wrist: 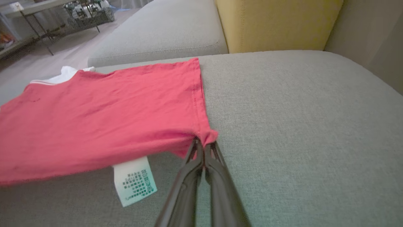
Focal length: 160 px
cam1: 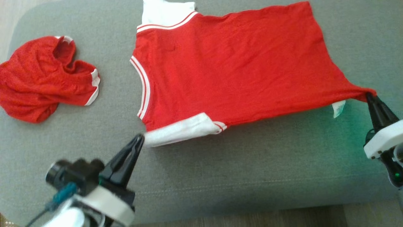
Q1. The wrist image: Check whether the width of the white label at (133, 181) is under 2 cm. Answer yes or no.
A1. no

